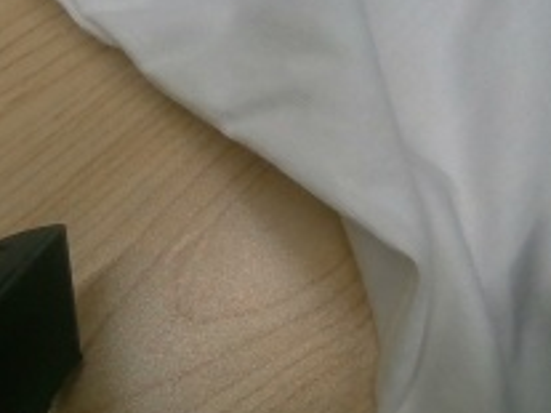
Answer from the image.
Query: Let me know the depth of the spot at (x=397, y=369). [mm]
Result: 98 millimeters
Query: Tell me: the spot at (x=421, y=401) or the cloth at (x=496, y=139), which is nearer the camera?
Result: the spot at (x=421, y=401)
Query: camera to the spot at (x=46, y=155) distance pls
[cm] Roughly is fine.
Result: 11 centimeters
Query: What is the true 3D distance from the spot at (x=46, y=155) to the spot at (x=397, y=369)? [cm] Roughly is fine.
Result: 8 centimeters
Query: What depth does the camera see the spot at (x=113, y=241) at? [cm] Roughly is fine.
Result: 11 centimeters
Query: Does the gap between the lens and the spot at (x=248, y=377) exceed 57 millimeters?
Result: yes
